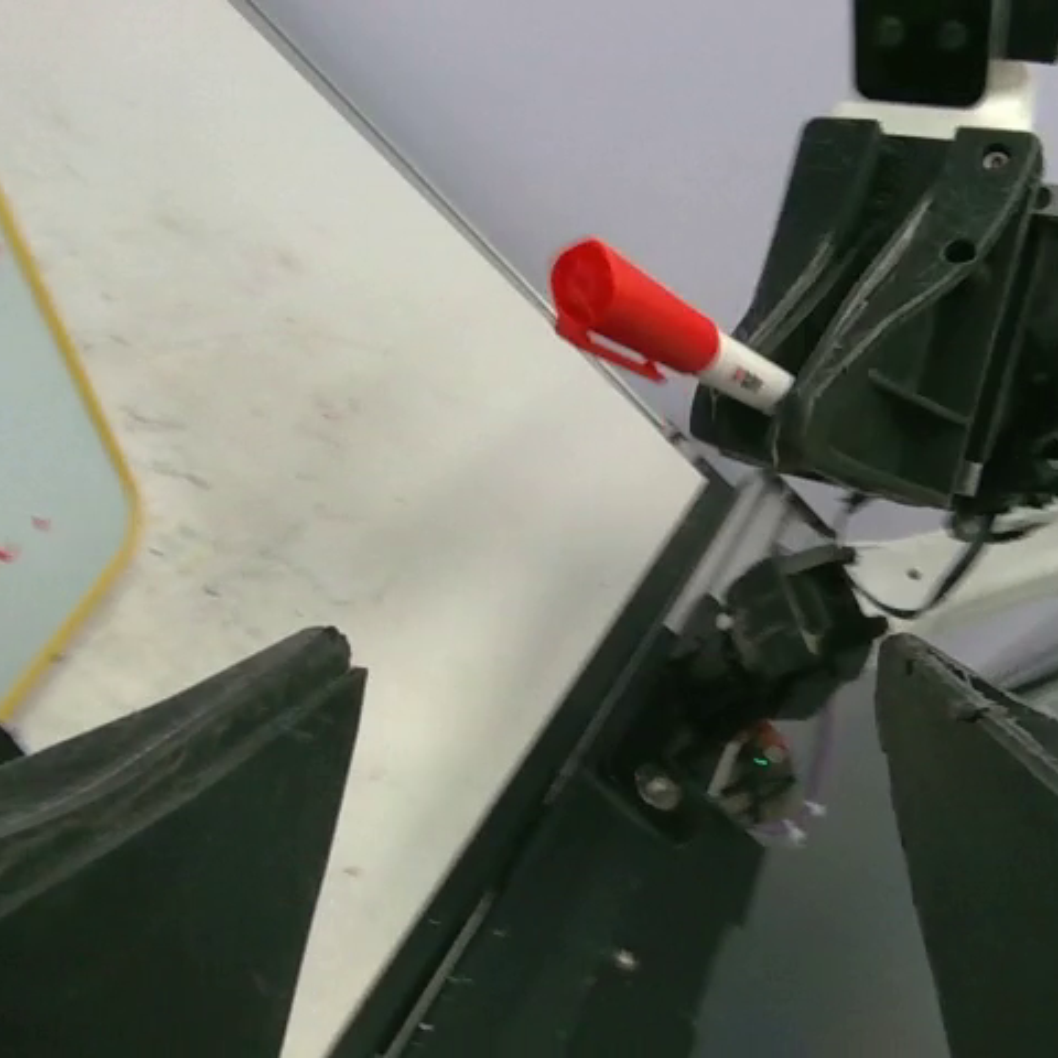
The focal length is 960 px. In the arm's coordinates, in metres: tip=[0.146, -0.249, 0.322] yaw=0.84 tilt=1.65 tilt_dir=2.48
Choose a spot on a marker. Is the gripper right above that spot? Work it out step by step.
Marker: at (671, 325)
Where the gripper would land: below the picture
Offset right in the picture ≈ -0.018 m
Offset up in the picture ≈ 0.031 m
Picture right, in the arm's axes = (cos(yaw), sin(yaw)) = (cos(0.84), sin(0.84)) = (0.667, 0.745)
Picture up, in the arm's axes = (-sin(yaw), cos(yaw)) = (-0.745, 0.667)
Move = offset right · picture right + offset up · picture up = -0.018 · (0.667, 0.745) + 0.031 · (-0.745, 0.667) = (-0.035, 0.007) m
Goal = tip + move = (0.146, -0.249) + (-0.035, 0.007) = (0.111, -0.242) m
Distance to move = √((-0.035)² + 0.007²) = 0.036 m
Lined up (within 0.02 m)? 0.036 ≥ 0.02, so no
